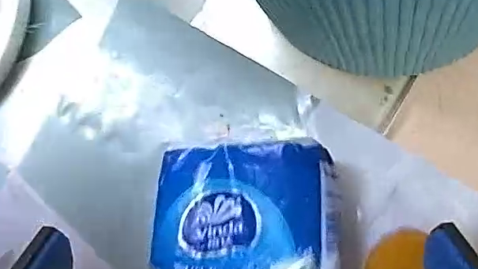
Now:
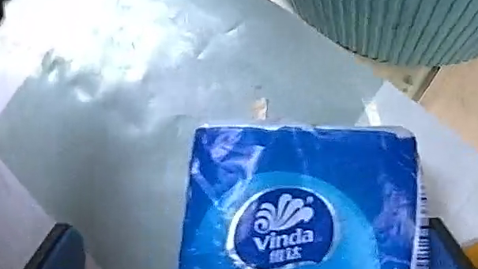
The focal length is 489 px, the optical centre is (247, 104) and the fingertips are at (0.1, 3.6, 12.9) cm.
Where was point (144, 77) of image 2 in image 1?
[135, 114]
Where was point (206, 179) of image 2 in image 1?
[167, 188]
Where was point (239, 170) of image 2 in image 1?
[188, 179]
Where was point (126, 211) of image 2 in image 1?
[126, 218]
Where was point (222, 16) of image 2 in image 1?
[191, 60]
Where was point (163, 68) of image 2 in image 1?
[149, 106]
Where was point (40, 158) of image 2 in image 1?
[60, 183]
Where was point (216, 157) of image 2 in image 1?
[174, 171]
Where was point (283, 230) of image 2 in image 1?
[218, 223]
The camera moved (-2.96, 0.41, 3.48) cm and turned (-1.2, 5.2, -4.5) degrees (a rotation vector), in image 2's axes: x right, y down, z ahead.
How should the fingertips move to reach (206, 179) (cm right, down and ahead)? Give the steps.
Same point in image 1: (167, 188)
Lens distortion: small
Without the rotation = (167, 188) rotated by (1.2, -5.2, 4.5) degrees = (115, 171)
Parallax in x = 115 - 206 = -91 px
Pixels from centre = 115 - 247 = -132 px
Depth = (focal length * move right - pixels from centre * move ahead) / parallax = (489 * (-2.96) - (-132) * 3.48) / (-91) = (-1447.44 - (-459.36)) / (-91) = -988.08 / (-91) = 10.9 cm
Right of the camera = (x - centre x) * depth / focal length = (206 - 247) * 10.9 / 489 = -0.9 cm
Down from the camera = (y - centre y) * depth / focal length = (179 - 104) * 10.9 / 489 = 1.7 cm
From the fingertips = (right, down, depth) - fingertips = (-0.9, 1.7, 10.9) - (0.1, 3.6, 12.9) = (-1.0, -1.9, -2.0) cm
Between the fingers? no
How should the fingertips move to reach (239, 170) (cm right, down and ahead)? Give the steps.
Same point in image 1: (188, 179)
Lens distortion: small
Without the rotation = (188, 179) rotated by (1.2, -5.2, 4.5) degrees = (137, 163)
Parallax in x = 137 - 239 = -102 px
Pixels from centre = 137 - 247 = -110 px
Depth = (focal length * move right - pixels from centre * move ahead) / parallax = (489 * (-2.96) - (-110) * 3.48) / (-102) = (-1447.44 - (-382.8)) / (-102) = -1064.64 / (-102) = 10.4 cm
Right of the camera = (x - centre x) * depth / focal length = (239 - 247) * 10.4 / 489 = -0.2 cm
Down from the camera = (y - centre y) * depth / focal length = (170 - 104) * 10.4 / 489 = 1.4 cm
From the fingertips = (right, down, depth) - fingertips = (-0.2, 1.4, 10.4) - (0.1, 3.6, 12.9) = (-0.3, -2.2, -2.5) cm
Between the fingers? no
